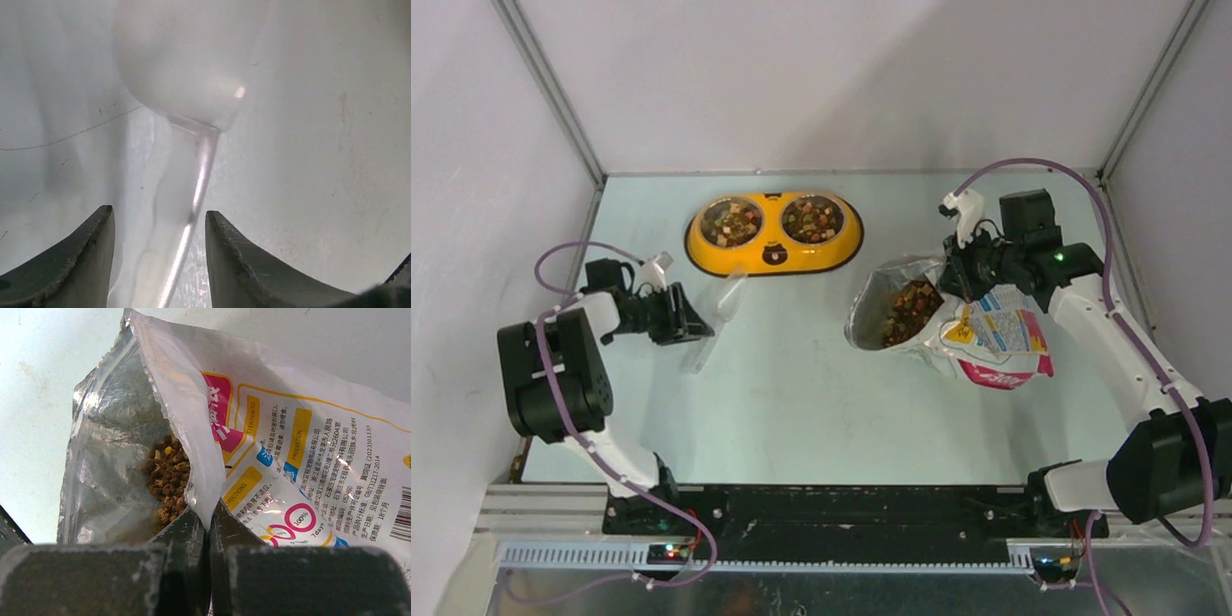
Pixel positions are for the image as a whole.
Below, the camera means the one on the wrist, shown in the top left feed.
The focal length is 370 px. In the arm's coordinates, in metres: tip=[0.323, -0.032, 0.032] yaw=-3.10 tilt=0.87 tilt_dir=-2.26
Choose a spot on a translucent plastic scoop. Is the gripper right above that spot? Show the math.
Translucent plastic scoop: at (184, 43)
Where the gripper would land: (121, 198)
Offset right in the picture ≈ 0.037 m
Offset up in the picture ≈ 0.069 m
Picture right, in the arm's axes = (cos(yaw), sin(yaw)) = (cos(-3.10), sin(-3.10)) = (-0.999, -0.042)
Picture up, in the arm's axes = (-sin(yaw), cos(yaw)) = (0.042, -0.999)
Move = offset right × picture right + offset up × picture up = 0.037 × (-0.999, -0.042) + 0.069 × (0.042, -0.999) = (-0.034, -0.070) m
Goal = tip + move = (0.323, -0.032) + (-0.034, -0.070) = (0.289, -0.102) m
Length of the move = √((-0.034)² + (-0.070)²) = 0.078 m
Lined up (within 0.02 m)? 0.078 ≥ 0.02, so no
